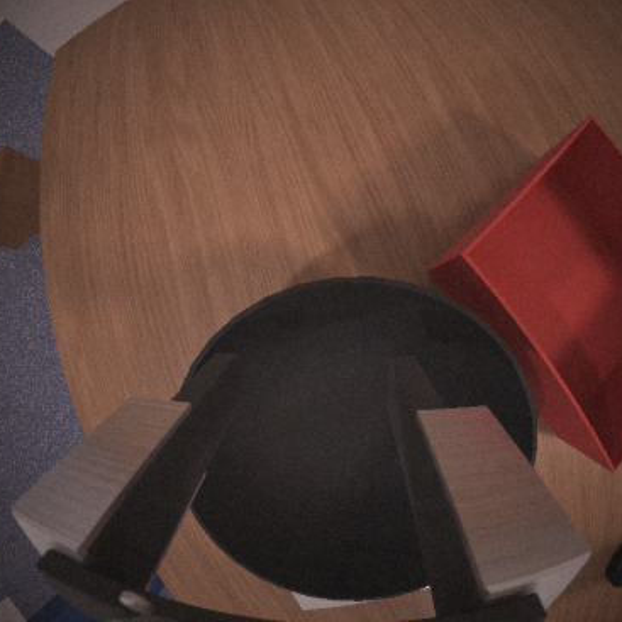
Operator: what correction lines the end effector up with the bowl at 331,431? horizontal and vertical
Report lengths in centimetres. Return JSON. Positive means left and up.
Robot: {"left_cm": -0.6, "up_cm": -7.5}
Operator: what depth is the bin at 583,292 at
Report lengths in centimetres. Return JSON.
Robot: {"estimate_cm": 20.8}
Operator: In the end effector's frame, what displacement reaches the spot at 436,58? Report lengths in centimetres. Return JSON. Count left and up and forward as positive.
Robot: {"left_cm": -9.7, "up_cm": 22.2, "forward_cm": 14.2}
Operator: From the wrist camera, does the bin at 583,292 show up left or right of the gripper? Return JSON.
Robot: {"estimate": "right"}
